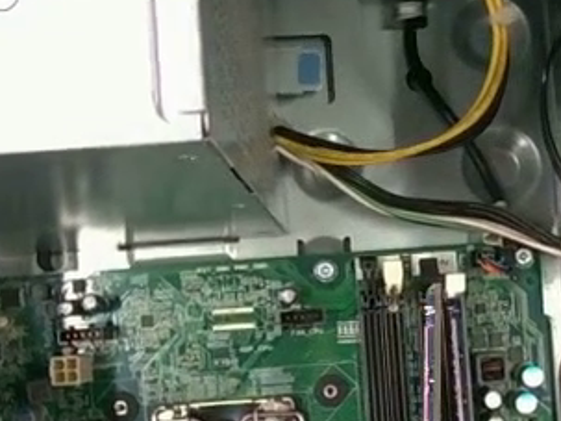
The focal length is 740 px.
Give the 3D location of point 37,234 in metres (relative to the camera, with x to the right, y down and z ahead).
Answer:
(-0.074, 0.008, 0.240)

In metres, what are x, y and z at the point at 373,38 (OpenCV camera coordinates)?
(0.036, -0.065, 0.289)

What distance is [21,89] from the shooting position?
0.135 meters

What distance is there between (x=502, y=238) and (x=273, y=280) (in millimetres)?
85

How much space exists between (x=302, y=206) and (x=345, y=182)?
0.084 ft

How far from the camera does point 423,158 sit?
0.280 meters

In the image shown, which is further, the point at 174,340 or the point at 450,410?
the point at 174,340

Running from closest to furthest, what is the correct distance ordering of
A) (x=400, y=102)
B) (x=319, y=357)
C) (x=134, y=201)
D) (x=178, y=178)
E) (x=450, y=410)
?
(x=178, y=178) → (x=134, y=201) → (x=450, y=410) → (x=319, y=357) → (x=400, y=102)

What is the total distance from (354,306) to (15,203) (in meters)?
0.125

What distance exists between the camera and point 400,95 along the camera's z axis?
0.285 metres

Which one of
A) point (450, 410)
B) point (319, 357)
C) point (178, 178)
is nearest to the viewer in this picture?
point (178, 178)

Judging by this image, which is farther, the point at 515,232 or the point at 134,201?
the point at 515,232

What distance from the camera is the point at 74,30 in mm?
135

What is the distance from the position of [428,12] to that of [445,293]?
112 mm

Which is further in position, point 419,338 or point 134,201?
point 419,338

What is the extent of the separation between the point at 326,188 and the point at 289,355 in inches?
2.53

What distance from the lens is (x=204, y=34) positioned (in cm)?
13.8

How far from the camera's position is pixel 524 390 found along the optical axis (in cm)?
25.0

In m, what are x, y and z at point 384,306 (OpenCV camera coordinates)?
(0.037, 0.034, 0.257)

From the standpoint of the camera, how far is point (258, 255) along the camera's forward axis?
10.91 inches

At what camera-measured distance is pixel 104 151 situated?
13.6cm

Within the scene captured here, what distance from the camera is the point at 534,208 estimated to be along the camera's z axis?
0.273 metres

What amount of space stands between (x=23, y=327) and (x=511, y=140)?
0.634 ft
